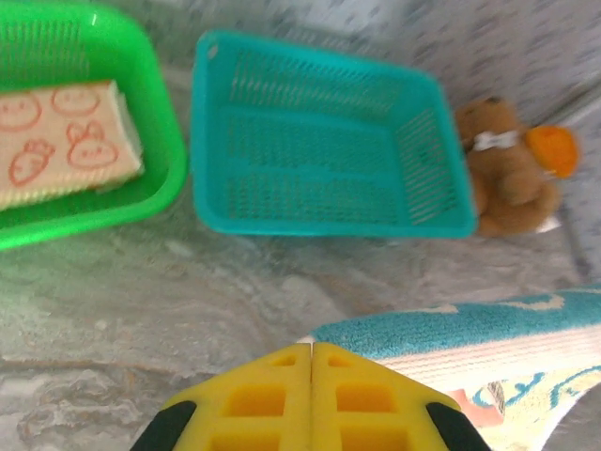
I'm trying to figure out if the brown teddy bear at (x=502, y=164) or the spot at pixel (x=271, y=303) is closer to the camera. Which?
Looks like the spot at pixel (x=271, y=303).
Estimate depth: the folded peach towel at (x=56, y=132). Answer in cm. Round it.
Maybe 39cm.
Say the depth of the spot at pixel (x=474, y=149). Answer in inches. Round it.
Its depth is about 23in.
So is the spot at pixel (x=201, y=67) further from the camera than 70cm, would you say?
No.
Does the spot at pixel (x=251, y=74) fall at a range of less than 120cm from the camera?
Yes.
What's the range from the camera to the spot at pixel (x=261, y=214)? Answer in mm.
Its depth is about 491mm.
